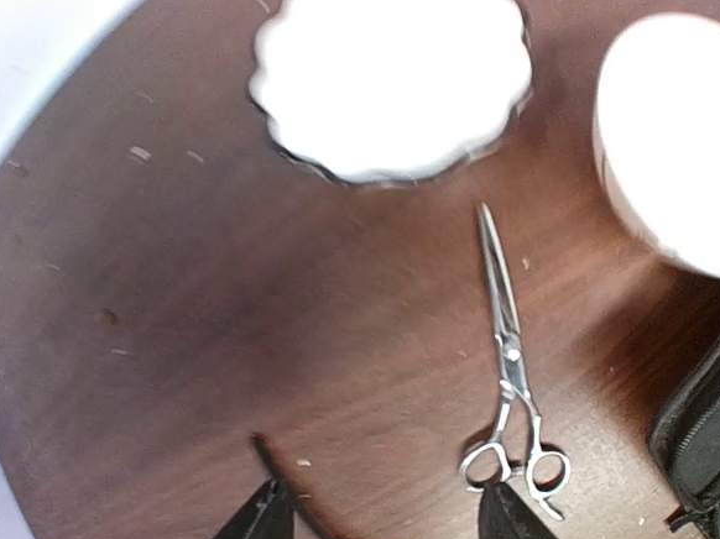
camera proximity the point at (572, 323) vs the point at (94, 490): point at (572, 323)
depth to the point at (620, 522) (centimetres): 16.7
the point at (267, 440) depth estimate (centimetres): 22.2
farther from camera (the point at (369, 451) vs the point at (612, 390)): point at (369, 451)
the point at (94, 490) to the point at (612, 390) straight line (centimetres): 37.0
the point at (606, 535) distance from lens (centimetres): 16.8
